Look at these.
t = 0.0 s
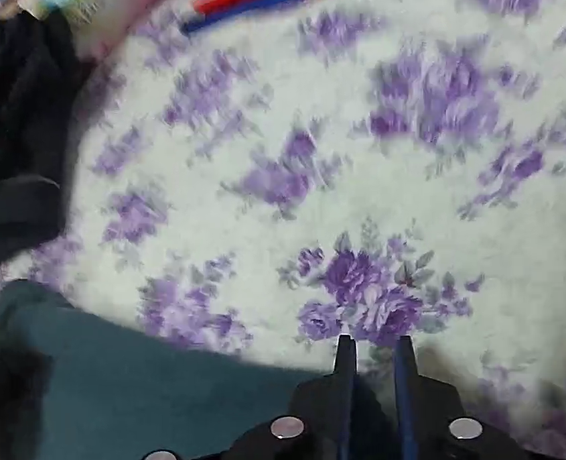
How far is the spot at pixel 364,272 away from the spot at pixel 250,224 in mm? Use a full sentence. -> The 3D distance between the spot at pixel 364,272 and the spot at pixel 250,224 comes to 63 millimeters.
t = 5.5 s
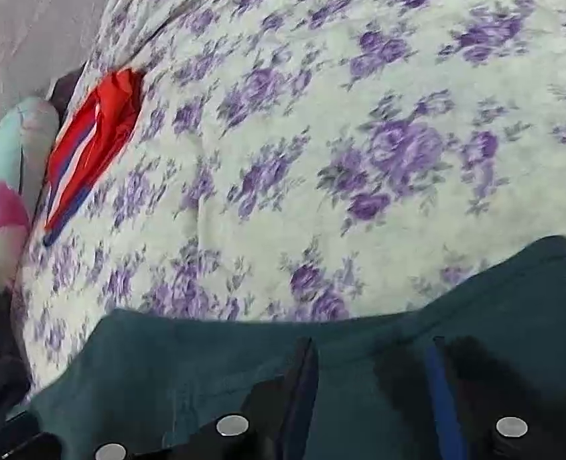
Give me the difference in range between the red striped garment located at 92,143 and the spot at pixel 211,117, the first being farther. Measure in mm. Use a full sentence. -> Taking the spot at pixel 211,117 as the reference, the red striped garment located at 92,143 is farther away by 181 millimeters.
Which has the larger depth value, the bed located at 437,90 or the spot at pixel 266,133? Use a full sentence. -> Depth comparison of the bed located at 437,90 and the spot at pixel 266,133: the farther is the spot at pixel 266,133.
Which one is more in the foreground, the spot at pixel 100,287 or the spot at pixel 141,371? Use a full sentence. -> Of the two, the spot at pixel 100,287 and the spot at pixel 141,371, the one nearest the camera is the spot at pixel 141,371.
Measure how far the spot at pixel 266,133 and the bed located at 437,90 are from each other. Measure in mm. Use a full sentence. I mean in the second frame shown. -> Measured point to point, the spot at pixel 266,133 and the bed located at 437,90 are 122 millimeters apart.
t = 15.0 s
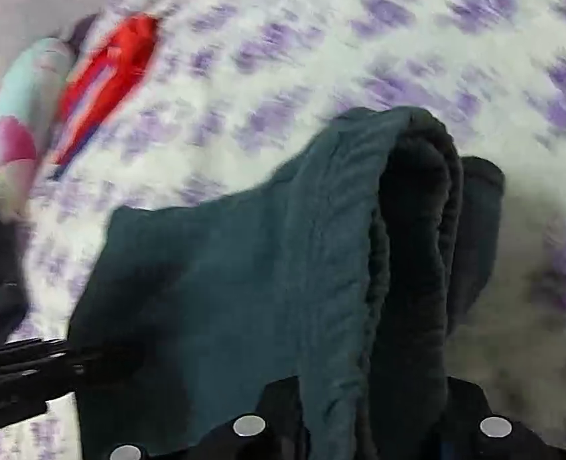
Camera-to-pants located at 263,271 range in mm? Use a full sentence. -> The z-distance from the camera to the pants located at 263,271 is 197 millimeters.
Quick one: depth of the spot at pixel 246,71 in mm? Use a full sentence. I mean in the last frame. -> The distance from the camera to the spot at pixel 246,71 is 329 millimeters.
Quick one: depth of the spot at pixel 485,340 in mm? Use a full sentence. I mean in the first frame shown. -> From the lens, the spot at pixel 485,340 is about 118 millimeters away.
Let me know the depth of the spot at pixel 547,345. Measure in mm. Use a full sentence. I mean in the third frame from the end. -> The depth at the spot at pixel 547,345 is 107 millimeters.
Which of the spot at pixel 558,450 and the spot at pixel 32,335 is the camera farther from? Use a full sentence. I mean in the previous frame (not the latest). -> When the spot at pixel 558,450 and the spot at pixel 32,335 are compared by camera distance, the farther is the spot at pixel 32,335.
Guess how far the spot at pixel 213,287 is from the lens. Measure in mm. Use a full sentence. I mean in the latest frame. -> The spot at pixel 213,287 appears at a camera distance of 219 millimeters.
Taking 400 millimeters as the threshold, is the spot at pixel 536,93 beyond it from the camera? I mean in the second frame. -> no
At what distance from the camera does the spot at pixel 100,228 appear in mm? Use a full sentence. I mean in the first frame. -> The image puts the spot at pixel 100,228 at a depth of 260 millimeters.
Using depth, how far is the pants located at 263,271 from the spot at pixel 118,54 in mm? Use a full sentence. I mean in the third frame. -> Between the pants located at 263,271 and the spot at pixel 118,54, the distance is 474 millimeters.
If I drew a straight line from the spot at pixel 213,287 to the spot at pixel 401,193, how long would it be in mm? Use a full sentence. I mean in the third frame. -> Going straight from the spot at pixel 213,287 to the spot at pixel 401,193 covers 147 millimeters.
